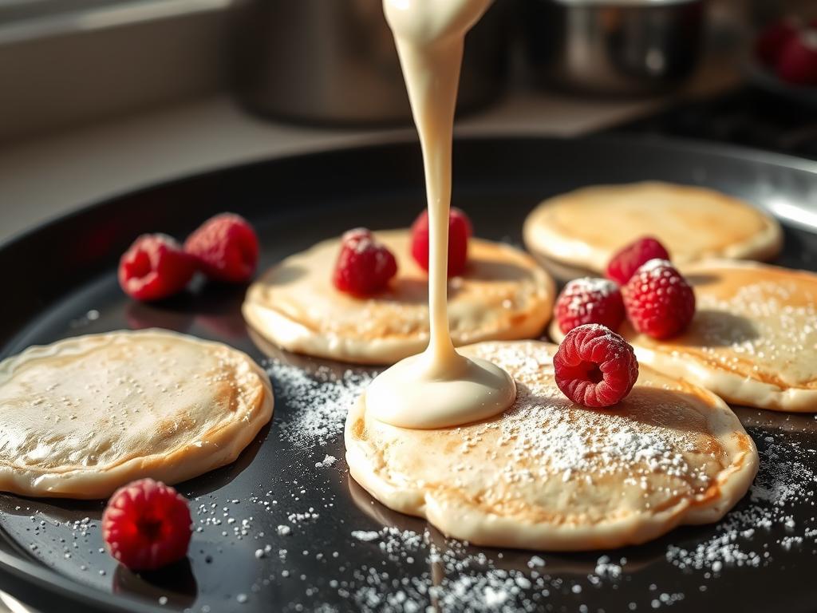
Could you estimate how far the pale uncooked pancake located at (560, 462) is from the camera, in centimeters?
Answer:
36.5 centimeters.
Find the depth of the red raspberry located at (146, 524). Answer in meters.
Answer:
0.345 meters.
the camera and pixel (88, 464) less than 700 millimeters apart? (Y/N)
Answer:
Y.
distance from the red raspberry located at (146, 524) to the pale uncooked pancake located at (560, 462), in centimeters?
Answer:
9.7 centimeters.
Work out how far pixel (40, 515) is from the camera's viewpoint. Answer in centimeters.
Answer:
36.5 centimeters.
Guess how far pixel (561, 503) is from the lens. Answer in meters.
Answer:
0.357 meters.
